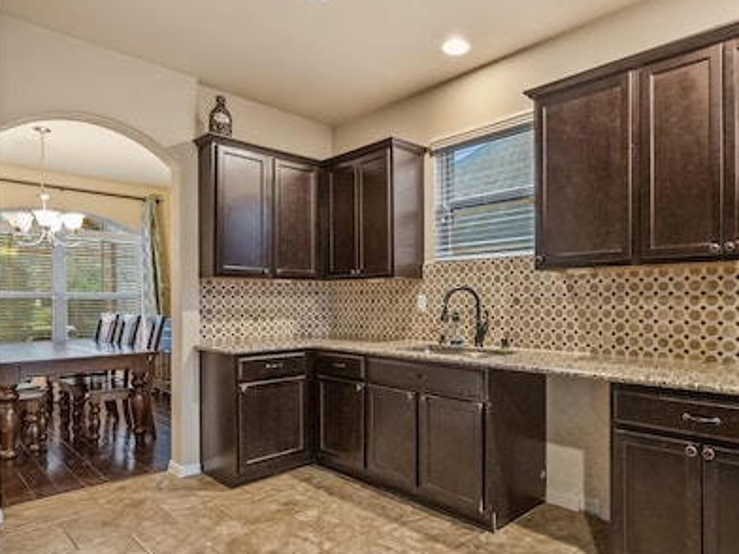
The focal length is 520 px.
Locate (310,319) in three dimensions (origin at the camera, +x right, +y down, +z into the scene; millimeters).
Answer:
(-491, 385, 4627)

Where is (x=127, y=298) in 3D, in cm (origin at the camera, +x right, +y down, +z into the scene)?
(-332, 33, 768)

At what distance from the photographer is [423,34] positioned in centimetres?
321

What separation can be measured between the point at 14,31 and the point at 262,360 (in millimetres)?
2376

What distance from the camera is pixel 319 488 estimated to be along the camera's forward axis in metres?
3.37

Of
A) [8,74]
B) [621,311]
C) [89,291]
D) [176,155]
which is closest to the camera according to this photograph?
[621,311]

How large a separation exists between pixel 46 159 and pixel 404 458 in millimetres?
5625

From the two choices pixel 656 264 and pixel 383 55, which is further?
pixel 383 55

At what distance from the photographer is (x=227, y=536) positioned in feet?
9.05

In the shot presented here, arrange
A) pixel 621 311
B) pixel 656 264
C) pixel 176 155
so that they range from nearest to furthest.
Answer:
1. pixel 656 264
2. pixel 621 311
3. pixel 176 155

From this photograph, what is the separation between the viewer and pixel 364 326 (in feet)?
14.5

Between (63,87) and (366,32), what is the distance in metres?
1.88

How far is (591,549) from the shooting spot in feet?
7.82

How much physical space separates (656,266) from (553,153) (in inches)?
31.2

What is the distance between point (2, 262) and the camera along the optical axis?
22.4 feet

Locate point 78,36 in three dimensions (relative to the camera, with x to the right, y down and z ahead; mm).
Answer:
(-1753, -1461, 3502)

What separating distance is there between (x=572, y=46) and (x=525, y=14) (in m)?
0.37

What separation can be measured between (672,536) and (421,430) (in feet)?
4.65

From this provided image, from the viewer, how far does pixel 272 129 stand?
4.50 metres

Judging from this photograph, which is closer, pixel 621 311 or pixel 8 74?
pixel 621 311

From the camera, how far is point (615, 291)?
2734 mm

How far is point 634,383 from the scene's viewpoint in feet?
6.54

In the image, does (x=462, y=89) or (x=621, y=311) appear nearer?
(x=621, y=311)
